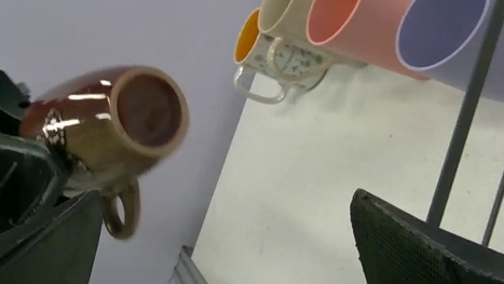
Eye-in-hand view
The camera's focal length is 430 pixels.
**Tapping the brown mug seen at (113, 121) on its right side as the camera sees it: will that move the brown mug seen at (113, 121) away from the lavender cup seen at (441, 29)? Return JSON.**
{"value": "yes"}

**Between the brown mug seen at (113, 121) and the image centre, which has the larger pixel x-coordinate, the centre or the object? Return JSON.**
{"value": "the centre"}

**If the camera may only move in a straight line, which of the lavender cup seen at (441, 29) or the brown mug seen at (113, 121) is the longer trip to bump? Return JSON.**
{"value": "the lavender cup"}

